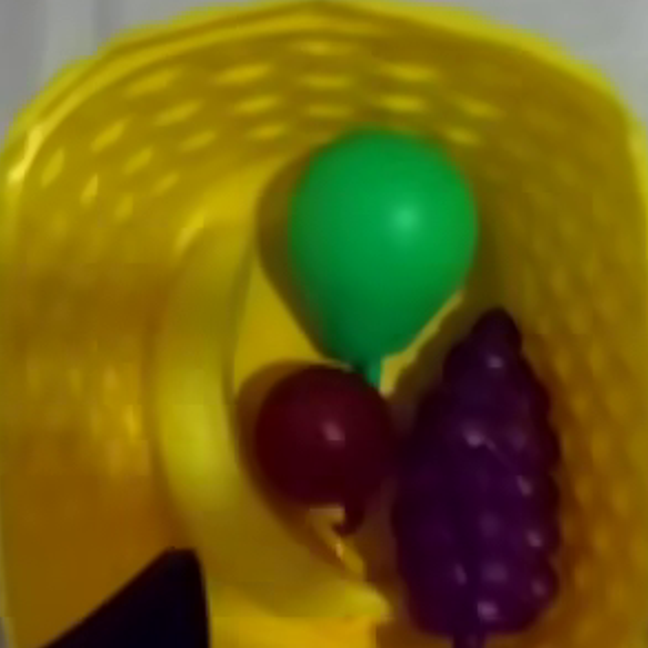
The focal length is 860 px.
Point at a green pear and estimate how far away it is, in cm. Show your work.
Location: (381, 237)
Endpoints: (299, 178), (447, 305)
Apparent span = sqrt((447 - 299)^2 + (305 - 178)^2) = 195 px
Actual span: about 6.5 cm
Depth = focal length * actual span / apparent span = 860 * 6.5 / 195 = 28.7 cm
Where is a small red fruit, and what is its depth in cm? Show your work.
Location: (321, 434)
Endpoints: (296, 506), (352, 374)
Apparent span = sqrt((352 - 296)^2 + (506 - 374)^2) = 143 px
Actual span: about 5.0 cm
Depth = focal length * actual span / apparent span = 860 * 5.0 / 143 = 30.1 cm
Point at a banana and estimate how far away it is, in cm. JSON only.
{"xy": [206, 498], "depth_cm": 30.0}
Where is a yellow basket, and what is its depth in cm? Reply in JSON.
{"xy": [624, 352], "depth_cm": 24.4}
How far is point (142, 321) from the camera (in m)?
0.29
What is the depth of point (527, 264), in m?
0.29
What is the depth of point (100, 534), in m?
0.26
